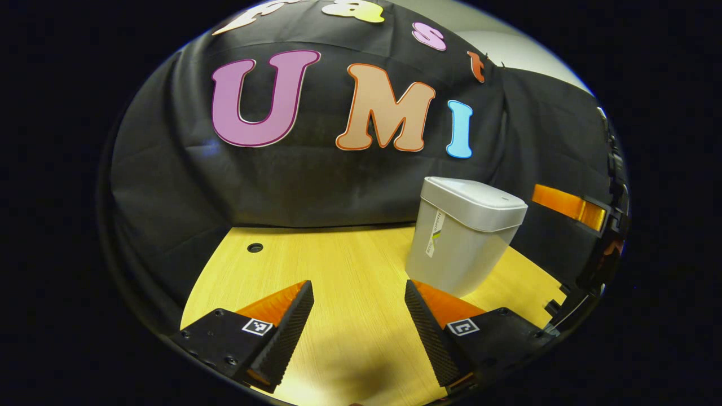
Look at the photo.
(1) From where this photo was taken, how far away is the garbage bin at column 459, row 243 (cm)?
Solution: I'd estimate 27.0 cm.
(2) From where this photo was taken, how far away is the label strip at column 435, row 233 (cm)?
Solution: I'd estimate 33.4 cm.
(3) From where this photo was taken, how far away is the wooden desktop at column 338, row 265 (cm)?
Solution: I'd estimate 47.5 cm.
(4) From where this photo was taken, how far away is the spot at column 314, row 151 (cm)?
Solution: I'd estimate 45.4 cm.
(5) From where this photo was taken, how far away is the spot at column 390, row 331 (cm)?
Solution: I'd estimate 27.5 cm.
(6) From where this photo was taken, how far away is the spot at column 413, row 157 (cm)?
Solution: I'd estimate 55.7 cm.
